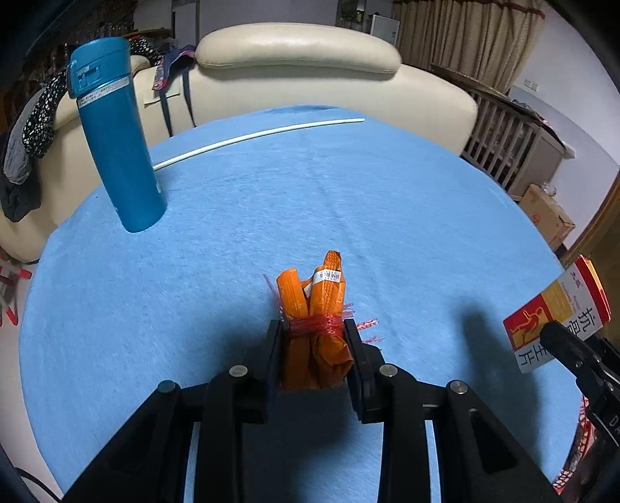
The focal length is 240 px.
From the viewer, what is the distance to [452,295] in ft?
0.656

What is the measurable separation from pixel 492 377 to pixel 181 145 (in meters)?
0.546

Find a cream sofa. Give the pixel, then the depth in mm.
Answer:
[310,74], 419 mm

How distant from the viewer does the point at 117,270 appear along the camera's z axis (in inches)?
7.28

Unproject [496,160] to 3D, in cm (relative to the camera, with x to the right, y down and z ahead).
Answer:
(147.2, -81.9, 130.2)

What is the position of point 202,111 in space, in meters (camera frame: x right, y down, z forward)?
(-0.257, -0.367, 0.443)

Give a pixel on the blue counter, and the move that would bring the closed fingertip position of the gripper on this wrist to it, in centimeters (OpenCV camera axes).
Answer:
[388,201], offset (9.9, -11.3, 15.0)

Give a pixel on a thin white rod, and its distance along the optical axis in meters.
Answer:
(256,135), 0.371 meters

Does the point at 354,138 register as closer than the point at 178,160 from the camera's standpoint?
No

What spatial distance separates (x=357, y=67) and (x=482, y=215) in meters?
0.429

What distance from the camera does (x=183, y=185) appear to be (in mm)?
273

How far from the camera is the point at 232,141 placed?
0.352m

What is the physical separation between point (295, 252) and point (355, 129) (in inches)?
14.42

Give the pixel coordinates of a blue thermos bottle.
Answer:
(116, 136)

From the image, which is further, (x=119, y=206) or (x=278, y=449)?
(x=119, y=206)

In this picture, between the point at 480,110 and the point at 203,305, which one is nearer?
the point at 203,305

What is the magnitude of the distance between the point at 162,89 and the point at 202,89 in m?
0.102

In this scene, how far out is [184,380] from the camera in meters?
0.137

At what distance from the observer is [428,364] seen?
158 mm

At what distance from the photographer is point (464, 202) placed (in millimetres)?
310

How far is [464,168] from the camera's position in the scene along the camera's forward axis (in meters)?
0.402
